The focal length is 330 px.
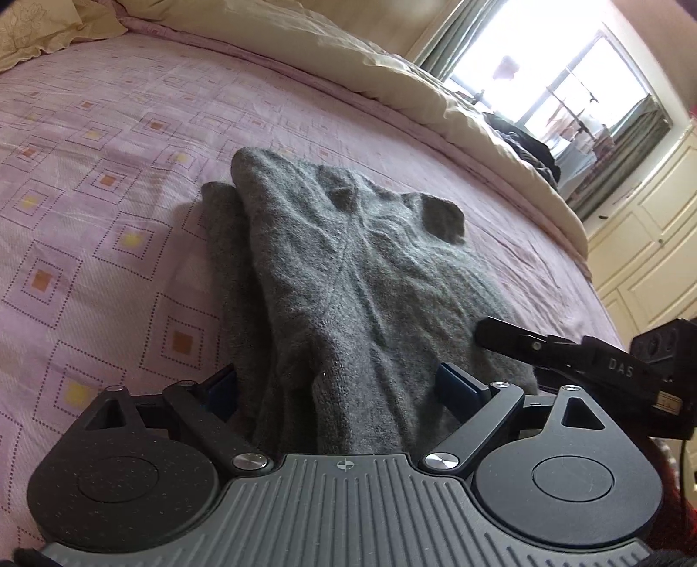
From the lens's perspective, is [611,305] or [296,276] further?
[611,305]

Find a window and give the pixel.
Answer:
[558, 87]

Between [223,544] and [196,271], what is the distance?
14.0 centimetres

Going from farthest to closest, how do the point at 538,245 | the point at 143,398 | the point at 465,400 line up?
the point at 538,245
the point at 465,400
the point at 143,398

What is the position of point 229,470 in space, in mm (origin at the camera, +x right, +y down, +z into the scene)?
(-24, 38, 58)

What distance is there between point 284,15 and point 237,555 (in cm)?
68.6

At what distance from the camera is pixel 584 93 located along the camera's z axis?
1.654 metres

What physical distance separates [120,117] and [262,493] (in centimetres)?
28.6

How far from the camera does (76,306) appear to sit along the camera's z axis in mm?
108

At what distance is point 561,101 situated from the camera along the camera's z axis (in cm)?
173.1

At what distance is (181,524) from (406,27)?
2.147 m

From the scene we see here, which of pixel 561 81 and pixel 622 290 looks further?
pixel 561 81

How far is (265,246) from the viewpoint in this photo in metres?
0.131

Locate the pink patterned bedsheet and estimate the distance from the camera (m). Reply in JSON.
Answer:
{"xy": [87, 196], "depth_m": 0.140}

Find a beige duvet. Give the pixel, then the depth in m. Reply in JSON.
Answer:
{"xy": [349, 57], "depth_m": 0.465}

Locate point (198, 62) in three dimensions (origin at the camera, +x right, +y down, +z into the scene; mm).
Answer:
(-208, -325, 341)

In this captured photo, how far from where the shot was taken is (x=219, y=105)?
27.9 centimetres

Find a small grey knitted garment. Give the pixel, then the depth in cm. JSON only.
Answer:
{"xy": [349, 262], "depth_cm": 15.1}

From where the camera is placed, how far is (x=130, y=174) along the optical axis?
0.167m

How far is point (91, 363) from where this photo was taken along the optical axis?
10.0cm

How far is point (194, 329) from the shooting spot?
13.6cm
